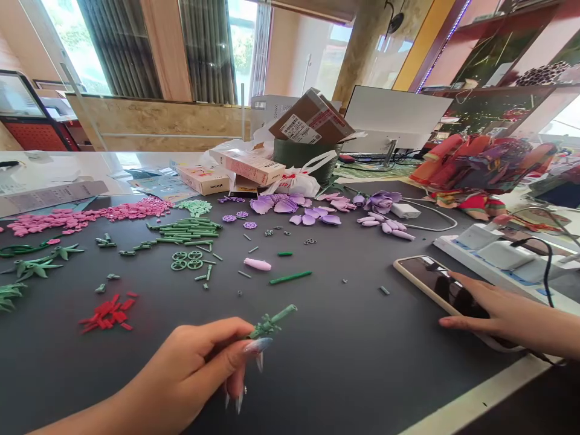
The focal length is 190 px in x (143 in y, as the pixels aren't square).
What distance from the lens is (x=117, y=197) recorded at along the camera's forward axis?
0.457 m

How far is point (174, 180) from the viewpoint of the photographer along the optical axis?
589mm

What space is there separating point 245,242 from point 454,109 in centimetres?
370.0

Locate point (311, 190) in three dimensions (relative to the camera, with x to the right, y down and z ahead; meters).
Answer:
(0.061, -0.106, 0.584)

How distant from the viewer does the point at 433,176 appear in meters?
0.799

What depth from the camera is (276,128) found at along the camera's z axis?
645 millimetres

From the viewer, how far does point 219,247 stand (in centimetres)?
33.5

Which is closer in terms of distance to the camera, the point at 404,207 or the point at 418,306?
the point at 418,306

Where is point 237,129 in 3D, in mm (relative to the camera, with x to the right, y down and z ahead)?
(-605, -1333, 2112)

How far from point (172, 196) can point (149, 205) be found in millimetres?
74

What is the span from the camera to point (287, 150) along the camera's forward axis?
67.5cm

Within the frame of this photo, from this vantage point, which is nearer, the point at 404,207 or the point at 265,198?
the point at 265,198

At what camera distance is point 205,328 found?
145 mm

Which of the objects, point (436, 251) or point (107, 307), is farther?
point (436, 251)

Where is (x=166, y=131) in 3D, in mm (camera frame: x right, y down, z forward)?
(-1396, -1288, 1991)

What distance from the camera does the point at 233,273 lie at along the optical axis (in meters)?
0.288

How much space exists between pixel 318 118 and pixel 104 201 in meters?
0.671

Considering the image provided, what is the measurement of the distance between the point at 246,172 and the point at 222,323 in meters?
0.477

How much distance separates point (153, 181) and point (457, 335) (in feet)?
2.592

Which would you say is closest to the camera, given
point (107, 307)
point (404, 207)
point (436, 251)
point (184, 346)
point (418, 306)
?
point (184, 346)

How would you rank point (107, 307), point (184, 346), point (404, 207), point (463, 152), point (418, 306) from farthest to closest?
point (463, 152) > point (404, 207) > point (418, 306) > point (107, 307) > point (184, 346)

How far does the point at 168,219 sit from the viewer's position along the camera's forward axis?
0.392 meters

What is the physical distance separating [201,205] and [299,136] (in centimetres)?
44.3
